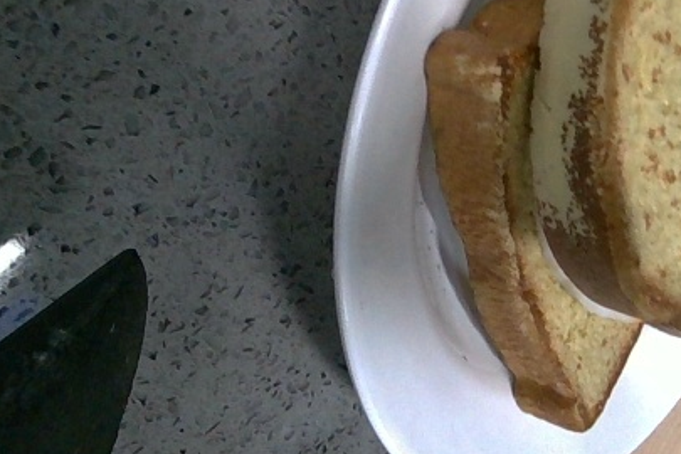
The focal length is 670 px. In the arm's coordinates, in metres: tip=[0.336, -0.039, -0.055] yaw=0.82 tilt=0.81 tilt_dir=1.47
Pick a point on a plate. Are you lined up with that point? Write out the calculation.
Plate: at (431, 379)
Where the gripper would land if lowered vertically: (340, 254)
Error right in the picture ≈ 0.034 m
Error up in the picture ≈ -0.033 m
Picture right, in the arm's axes = (cos(yaw), sin(yaw)) = (cos(0.82), sin(0.82)) = (0.682, 0.731)
Picture up, in the arm's axes = (-sin(yaw), cos(yaw)) = (-0.731, 0.682)
Move = error right * picture right + error up * picture up = 0.034 * (0.682, 0.731) + (-0.033) * (-0.731, 0.682) = (0.047, 0.002) m
Goal = tip + move = (0.336, -0.039) + (0.047, 0.002) = (0.383, -0.037) m
Distance to move = sqrt(0.047^2 + 0.002^2) = 0.047 m
Lined up (within 0.02 m)? 0.047 >= 0.02, so no
